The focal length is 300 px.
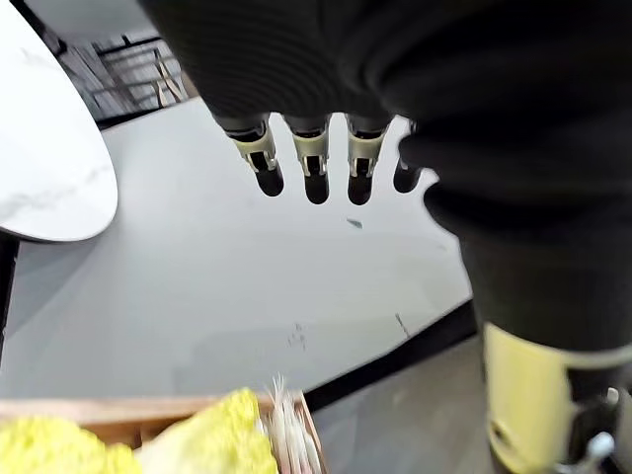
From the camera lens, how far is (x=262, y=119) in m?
0.10

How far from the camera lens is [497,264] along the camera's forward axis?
70mm

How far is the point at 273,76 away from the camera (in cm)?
7.4

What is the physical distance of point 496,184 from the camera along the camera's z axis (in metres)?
0.06

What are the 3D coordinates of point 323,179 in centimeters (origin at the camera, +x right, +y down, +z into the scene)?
(-0.1, -4.4, 19.4)

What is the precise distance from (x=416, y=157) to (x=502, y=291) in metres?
0.04

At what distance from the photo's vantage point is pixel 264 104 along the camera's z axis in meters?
0.08

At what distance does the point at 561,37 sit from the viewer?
4.3cm

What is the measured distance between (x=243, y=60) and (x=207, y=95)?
2.0cm

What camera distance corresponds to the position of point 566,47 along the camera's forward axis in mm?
44

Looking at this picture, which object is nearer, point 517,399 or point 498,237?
point 498,237

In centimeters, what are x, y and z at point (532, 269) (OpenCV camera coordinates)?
(4.6, 0.5, 6.7)

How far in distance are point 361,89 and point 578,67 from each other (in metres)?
0.04

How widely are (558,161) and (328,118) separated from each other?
0.08 metres

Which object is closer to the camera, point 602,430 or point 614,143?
point 614,143

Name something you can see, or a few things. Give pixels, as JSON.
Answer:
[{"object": "cabbage", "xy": [212, 438]}]

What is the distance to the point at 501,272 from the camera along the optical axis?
71 millimetres

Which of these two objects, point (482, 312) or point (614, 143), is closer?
point (614, 143)
